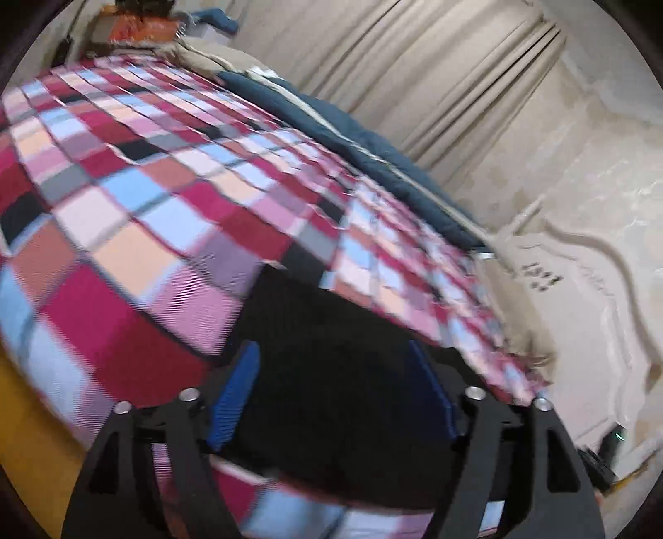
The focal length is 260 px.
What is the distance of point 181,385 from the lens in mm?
132

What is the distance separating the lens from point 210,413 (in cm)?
6.6

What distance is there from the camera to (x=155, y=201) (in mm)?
202

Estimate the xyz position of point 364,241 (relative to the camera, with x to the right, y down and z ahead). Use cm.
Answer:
(5.8, -6.2, 44.0)

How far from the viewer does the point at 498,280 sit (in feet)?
2.574

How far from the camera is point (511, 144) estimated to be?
122.8 centimetres

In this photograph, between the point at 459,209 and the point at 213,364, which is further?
the point at 459,209

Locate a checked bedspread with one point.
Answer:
(165,187)

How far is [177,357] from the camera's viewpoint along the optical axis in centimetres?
14.1

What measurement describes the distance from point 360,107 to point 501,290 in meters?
1.326

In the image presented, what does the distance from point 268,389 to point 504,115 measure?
6.270ft

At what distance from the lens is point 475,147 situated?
1319 millimetres

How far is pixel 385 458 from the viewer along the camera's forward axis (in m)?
0.166

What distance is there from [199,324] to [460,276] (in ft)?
2.523

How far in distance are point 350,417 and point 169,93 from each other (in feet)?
2.322

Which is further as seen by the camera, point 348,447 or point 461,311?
point 461,311

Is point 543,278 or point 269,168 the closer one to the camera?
point 269,168

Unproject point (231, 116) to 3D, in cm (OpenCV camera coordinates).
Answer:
(-23.9, -37.9, 48.1)
